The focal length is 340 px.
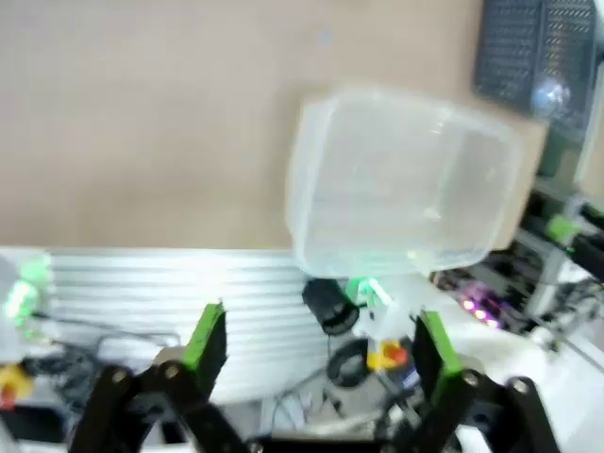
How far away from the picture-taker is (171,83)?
310 mm

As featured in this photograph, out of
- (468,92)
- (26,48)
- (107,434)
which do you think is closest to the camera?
(107,434)

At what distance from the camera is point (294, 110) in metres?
0.367

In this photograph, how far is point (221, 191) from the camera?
14.90 inches

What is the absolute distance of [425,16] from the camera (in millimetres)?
364

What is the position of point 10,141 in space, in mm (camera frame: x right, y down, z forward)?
(-295, -97, 259)

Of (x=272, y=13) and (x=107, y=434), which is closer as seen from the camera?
(x=107, y=434)

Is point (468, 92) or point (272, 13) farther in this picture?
point (468, 92)

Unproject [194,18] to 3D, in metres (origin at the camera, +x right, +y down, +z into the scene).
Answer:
(-0.101, -0.218, 0.289)

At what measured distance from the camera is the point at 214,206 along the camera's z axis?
383mm

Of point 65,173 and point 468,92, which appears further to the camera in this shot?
point 468,92

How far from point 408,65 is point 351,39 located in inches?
3.57

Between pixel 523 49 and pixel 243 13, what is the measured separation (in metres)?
0.361

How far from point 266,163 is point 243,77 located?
0.101 meters

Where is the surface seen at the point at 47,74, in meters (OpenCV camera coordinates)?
(-0.248, -0.160, 0.253)

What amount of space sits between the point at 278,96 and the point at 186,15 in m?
0.135

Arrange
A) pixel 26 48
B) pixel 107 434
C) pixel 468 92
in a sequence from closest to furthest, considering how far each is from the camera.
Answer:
pixel 107 434, pixel 26 48, pixel 468 92

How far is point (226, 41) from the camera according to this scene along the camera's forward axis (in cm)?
31.0

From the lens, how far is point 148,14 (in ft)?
0.890

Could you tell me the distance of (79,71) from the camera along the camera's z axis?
0.879 feet

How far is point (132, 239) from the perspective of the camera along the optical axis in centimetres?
36.8

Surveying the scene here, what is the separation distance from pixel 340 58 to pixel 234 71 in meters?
0.122

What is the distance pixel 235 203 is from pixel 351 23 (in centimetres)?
25.1
